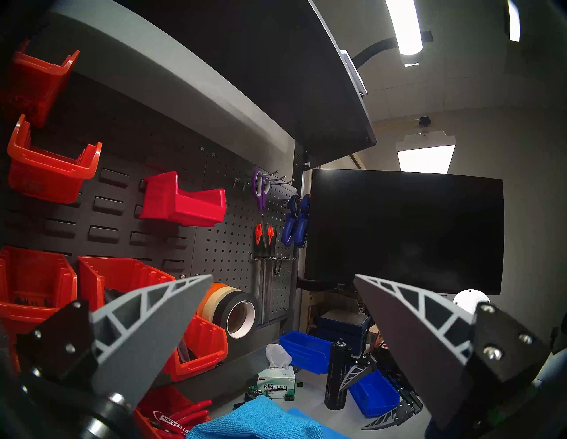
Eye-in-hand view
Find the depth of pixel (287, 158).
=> The camera is 105.8 centimetres from pixel (287, 158).
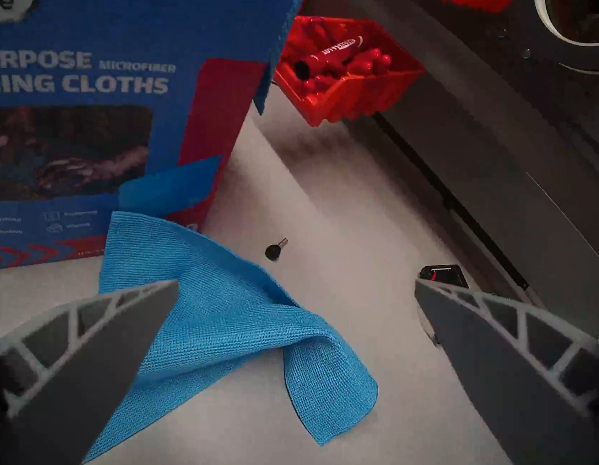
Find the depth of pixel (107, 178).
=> The camera is 20.4 centimetres from pixel (107, 178).
